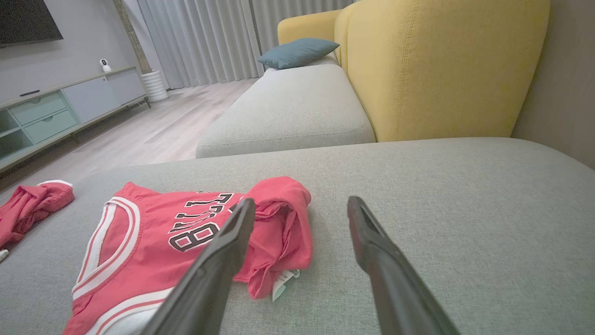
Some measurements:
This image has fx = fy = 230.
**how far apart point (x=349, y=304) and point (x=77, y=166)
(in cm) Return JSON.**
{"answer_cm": 218.3}

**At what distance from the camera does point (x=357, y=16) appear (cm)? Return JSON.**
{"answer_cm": 100.6}

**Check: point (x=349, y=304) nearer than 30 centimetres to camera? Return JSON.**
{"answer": true}

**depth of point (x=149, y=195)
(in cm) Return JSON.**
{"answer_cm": 37.6}

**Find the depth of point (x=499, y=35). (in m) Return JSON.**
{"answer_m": 0.424}

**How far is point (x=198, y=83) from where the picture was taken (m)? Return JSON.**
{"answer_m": 3.749}

